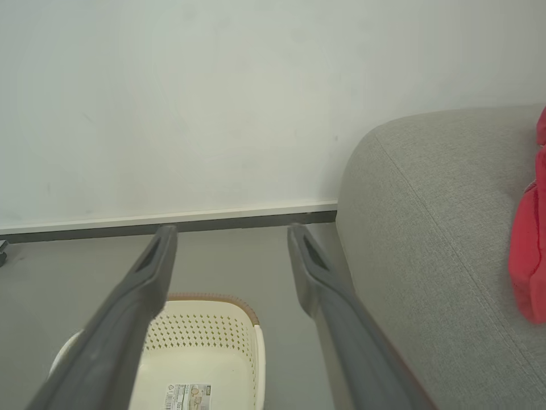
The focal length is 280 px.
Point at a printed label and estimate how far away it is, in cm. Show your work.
Pixel: (187, 396)
Edge pixels: (166, 396), (210, 396)
Span in pixels = 210 - 166 = 44 px
Real span ~ 8.3 cm
Depth = focal length * real span / span in pixels = 280 * 8.3 / 44 = 52.8 cm
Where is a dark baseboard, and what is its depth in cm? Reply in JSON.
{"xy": [323, 217], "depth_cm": 75.5}
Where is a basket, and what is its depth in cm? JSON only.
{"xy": [202, 357], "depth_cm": 54.1}
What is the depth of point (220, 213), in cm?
76.4
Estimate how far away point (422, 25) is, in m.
0.483
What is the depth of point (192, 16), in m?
0.497
